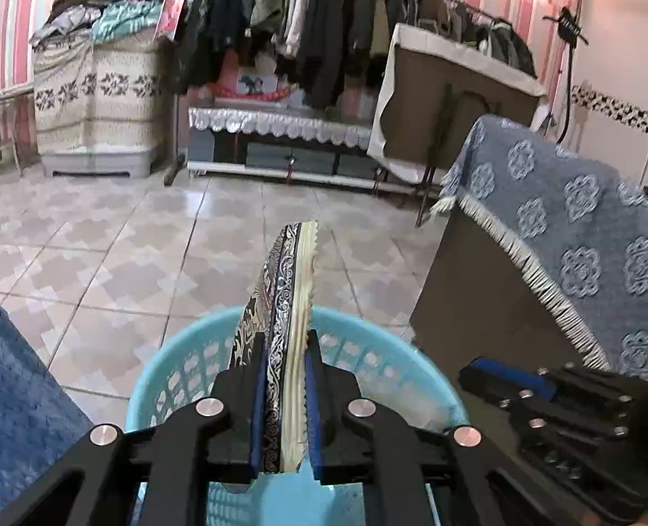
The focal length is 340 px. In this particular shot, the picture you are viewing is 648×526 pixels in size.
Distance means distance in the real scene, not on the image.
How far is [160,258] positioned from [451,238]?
0.965 m

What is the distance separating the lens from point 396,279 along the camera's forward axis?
1.350 m

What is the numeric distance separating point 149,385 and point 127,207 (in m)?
1.475

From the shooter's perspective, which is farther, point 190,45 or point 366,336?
point 190,45

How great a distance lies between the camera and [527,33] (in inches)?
72.49

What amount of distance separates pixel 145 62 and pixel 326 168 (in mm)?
1187

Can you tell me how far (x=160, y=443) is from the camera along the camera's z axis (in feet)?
0.195

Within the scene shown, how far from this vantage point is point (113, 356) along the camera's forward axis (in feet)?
2.459

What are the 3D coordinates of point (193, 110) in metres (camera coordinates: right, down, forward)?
(-0.688, -0.834, 1.630)

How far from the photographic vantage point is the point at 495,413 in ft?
1.984

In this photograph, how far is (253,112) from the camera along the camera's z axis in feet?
5.642

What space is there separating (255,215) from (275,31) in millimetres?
953

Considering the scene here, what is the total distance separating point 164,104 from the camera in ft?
5.408

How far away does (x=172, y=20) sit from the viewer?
1.232 m

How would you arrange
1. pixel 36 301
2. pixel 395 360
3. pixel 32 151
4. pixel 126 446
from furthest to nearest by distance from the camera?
pixel 32 151
pixel 36 301
pixel 395 360
pixel 126 446

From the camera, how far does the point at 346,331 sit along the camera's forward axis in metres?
0.321

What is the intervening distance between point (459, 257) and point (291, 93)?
1703 millimetres

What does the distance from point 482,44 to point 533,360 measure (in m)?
1.870

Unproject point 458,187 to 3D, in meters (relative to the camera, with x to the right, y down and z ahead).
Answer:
(0.317, -0.172, 0.746)

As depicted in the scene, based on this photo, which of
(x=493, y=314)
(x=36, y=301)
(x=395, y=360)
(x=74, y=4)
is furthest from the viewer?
(x=74, y=4)

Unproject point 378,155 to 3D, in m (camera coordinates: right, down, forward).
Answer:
(0.292, -0.551, 1.700)

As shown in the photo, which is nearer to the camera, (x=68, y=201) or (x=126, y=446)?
(x=126, y=446)

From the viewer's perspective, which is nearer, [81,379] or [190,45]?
[81,379]
